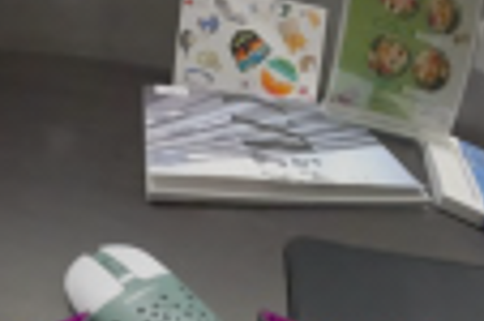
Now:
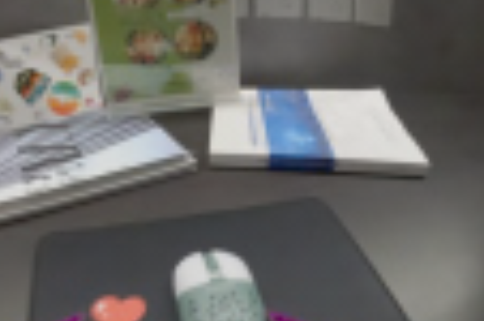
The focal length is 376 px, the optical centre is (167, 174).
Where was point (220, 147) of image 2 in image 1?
[449, 191]
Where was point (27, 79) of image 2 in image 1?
[247, 41]
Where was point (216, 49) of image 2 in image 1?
[445, 86]
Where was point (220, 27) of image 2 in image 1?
[455, 67]
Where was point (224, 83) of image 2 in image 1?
[438, 123]
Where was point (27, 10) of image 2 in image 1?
out of view
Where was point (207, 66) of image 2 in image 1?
[432, 100]
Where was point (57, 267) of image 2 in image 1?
[317, 284]
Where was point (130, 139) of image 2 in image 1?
[358, 149]
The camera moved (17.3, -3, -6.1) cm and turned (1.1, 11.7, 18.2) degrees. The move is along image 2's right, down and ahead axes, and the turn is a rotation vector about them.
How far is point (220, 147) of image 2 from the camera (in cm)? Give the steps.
Same point in image 1: (449, 191)
Lens distortion: too large to triangulate
Depth ≈ 45.3 cm
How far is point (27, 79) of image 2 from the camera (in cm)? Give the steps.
Same point in image 1: (247, 41)
Lens distortion: too large to triangulate
Depth ≈ 56.3 cm
